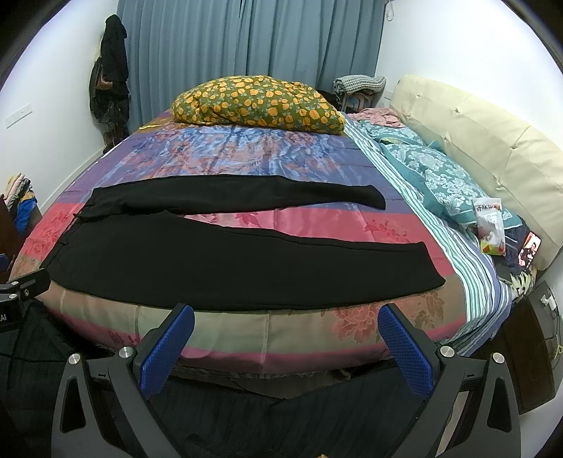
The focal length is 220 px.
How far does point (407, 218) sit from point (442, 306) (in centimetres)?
28.8

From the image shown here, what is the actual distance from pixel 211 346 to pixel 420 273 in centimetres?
40.8

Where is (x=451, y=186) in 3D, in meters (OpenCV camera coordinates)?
(0.567, -0.188, 0.556)

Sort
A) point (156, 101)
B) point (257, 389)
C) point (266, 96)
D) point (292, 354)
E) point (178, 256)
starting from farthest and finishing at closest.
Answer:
1. point (156, 101)
2. point (266, 96)
3. point (257, 389)
4. point (178, 256)
5. point (292, 354)

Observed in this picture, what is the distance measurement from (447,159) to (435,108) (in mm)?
457

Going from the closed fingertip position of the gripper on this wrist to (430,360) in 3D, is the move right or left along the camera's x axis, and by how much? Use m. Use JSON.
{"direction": "right", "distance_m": 0.056}

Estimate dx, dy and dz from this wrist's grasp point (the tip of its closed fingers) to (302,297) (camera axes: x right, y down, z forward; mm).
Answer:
(24, 48, 195)

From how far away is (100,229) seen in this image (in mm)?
354

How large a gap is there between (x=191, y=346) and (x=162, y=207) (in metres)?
0.310

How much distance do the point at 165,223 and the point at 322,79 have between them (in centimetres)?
246.6

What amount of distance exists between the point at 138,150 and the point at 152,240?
2.126 ft

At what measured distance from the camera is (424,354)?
66 mm

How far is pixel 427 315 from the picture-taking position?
1.088ft

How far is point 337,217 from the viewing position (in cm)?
50.8

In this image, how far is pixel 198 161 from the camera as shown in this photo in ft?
2.159

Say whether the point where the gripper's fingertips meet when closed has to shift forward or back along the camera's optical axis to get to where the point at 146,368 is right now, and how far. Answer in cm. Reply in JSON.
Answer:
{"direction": "back", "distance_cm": 7.0}

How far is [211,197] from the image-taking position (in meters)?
0.491

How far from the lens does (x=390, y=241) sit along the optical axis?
0.461m

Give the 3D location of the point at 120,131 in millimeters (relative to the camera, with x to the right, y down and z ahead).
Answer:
(-1933, -1292, 1725)

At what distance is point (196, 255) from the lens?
0.349 m

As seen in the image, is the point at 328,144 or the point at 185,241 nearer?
the point at 185,241

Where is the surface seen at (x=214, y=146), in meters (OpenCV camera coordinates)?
(-0.282, -0.377, 0.761)

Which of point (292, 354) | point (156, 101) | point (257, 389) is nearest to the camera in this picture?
point (292, 354)

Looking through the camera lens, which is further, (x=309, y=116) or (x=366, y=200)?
(x=309, y=116)

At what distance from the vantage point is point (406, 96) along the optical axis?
113.2cm

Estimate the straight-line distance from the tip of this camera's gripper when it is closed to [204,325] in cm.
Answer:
20.9

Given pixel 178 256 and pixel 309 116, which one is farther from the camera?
pixel 309 116
